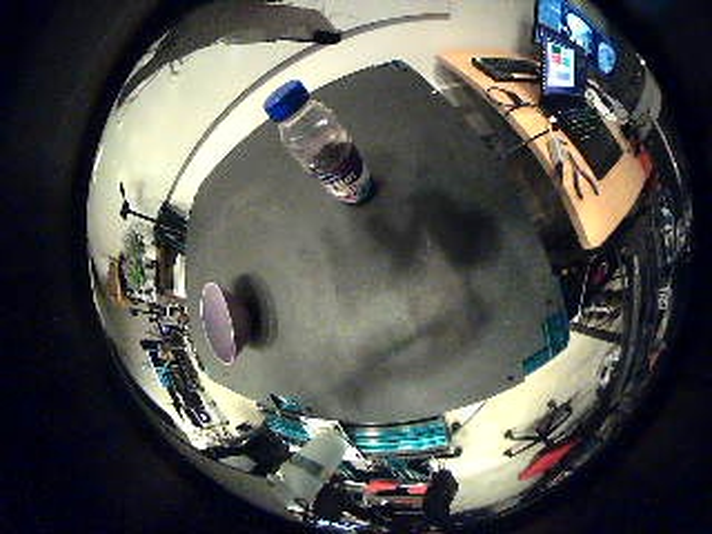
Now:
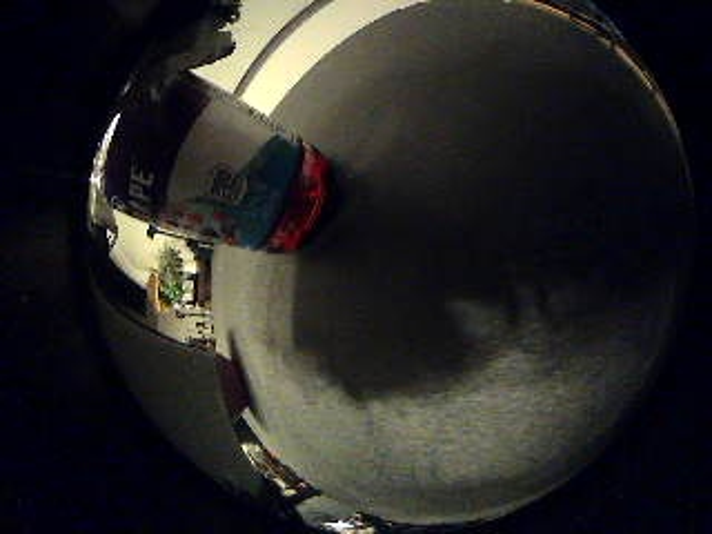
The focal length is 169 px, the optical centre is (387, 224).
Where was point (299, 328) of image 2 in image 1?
[323, 238]
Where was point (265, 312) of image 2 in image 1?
[299, 241]
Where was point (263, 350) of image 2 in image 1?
[295, 261]
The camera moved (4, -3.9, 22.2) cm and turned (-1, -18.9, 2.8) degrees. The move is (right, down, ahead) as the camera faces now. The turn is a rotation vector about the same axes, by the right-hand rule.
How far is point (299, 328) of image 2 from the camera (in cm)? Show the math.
In image 1: (323, 238)
Lens distortion: too large to triangulate
Estimated depth ≈ 8.4 cm
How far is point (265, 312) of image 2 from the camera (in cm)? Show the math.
In image 1: (299, 241)
Lens distortion: too large to triangulate
Estimated depth ≈ 10.9 cm
